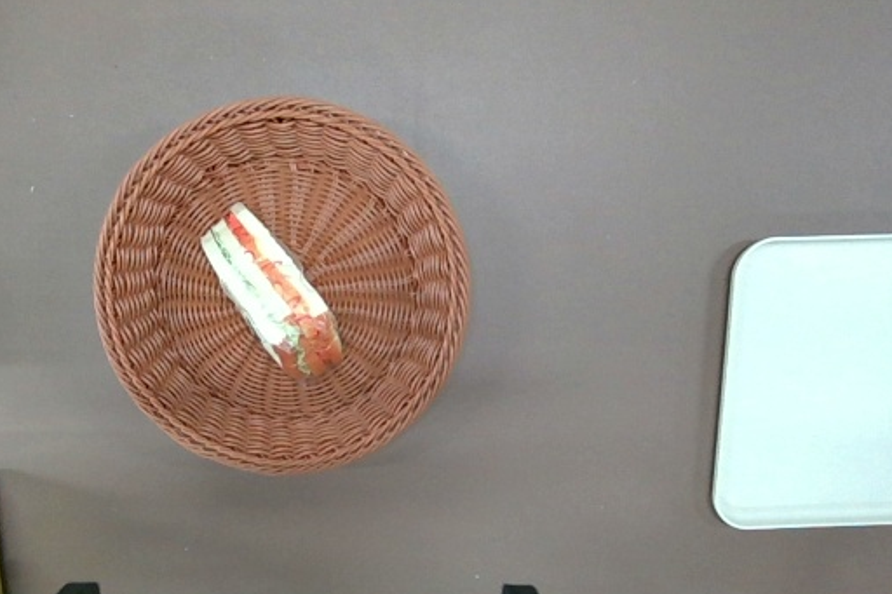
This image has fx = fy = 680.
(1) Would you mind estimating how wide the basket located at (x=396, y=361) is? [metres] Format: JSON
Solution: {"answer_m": 0.291}
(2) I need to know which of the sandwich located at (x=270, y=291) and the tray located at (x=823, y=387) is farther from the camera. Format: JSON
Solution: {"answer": "tray"}
